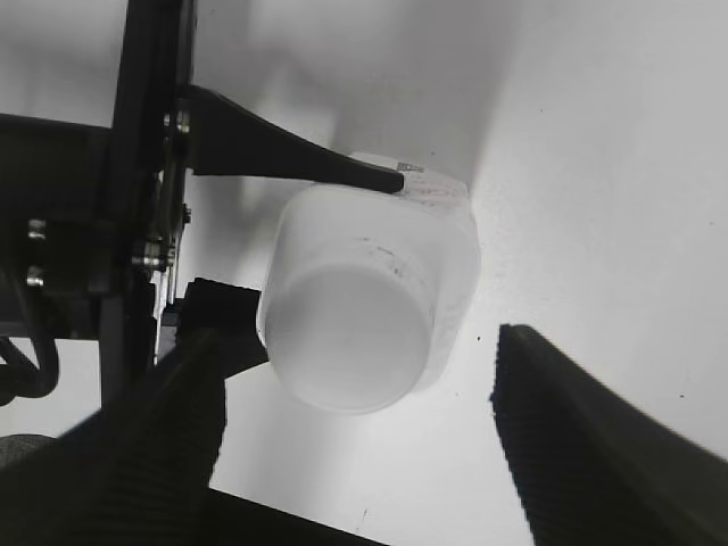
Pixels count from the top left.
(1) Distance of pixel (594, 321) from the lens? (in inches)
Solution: 9.7 inches
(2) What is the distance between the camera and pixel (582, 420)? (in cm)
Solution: 8.2 centimetres
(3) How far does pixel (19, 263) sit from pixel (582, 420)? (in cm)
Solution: 13.2 centimetres
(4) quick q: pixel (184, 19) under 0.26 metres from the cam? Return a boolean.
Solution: True
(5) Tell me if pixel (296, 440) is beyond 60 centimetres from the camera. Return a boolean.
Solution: False
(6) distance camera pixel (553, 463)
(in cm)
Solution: 9.1 centimetres
